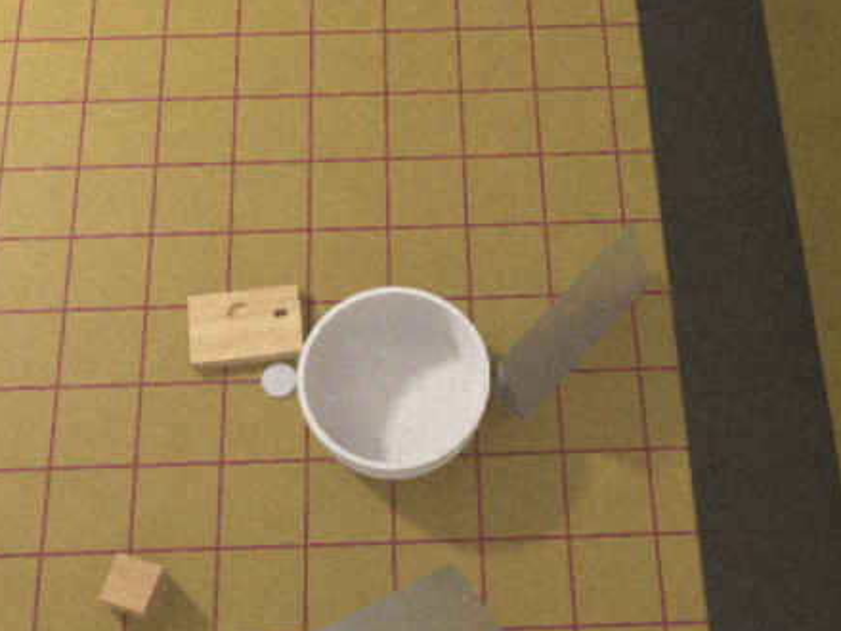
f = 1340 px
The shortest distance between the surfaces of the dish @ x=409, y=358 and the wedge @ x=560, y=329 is 0.5cm.
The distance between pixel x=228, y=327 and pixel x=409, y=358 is 12.1cm.
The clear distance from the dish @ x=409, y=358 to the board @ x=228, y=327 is 1.1cm.
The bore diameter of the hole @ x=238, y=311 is 1.4cm.
